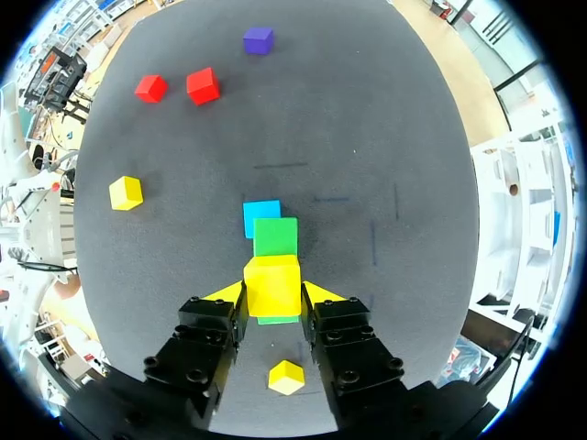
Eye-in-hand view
Which of pixel (x=331, y=114) and the yellow cube at (x=271, y=284) is the camera farther from? -> pixel (x=331, y=114)
the camera and pixel (x=168, y=161) more than 40 cm apart? -> no
How far does pixel (x=206, y=162) lie from the point of view of this shot? -> 18.9 cm
closer to camera: pixel (x=287, y=302) or pixel (x=156, y=73)? -> pixel (x=287, y=302)
How far is pixel (x=168, y=161) to pixel (x=287, y=302)? -> 19.4 cm
In this picture, how far from the camera is pixel (x=233, y=107)? -> 18.9 cm
Depth of pixel (x=392, y=206) from the viewer? -> 18.5 cm
